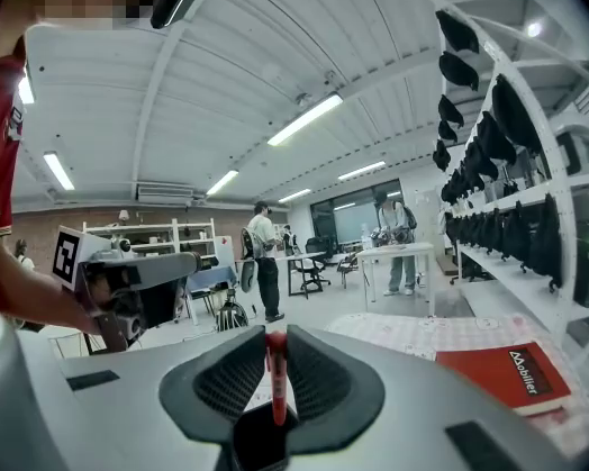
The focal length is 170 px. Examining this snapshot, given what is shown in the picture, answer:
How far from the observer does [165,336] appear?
70.61 inches

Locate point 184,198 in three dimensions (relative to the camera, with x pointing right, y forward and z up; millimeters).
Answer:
(-2781, 3781, 982)

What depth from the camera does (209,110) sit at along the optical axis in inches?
74.25

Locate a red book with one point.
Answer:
(509, 373)

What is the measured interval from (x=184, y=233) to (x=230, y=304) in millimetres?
2932

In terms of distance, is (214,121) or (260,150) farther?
(260,150)

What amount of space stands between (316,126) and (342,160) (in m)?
1.552

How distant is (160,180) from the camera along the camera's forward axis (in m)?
3.147

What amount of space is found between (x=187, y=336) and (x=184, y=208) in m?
3.591

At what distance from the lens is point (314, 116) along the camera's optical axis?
196.6 cm

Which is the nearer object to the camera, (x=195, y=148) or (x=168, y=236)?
(x=195, y=148)

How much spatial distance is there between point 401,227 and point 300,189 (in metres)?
3.223

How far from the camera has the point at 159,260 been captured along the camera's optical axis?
0.472ft

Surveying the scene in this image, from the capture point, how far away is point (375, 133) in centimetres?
311.2

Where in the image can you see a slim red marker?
(277, 378)

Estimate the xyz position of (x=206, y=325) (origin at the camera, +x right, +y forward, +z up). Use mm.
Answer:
(-1328, 2184, -1379)

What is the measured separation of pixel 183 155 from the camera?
2.672m

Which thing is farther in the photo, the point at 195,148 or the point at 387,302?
the point at 195,148

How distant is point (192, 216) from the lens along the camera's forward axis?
170.45 inches
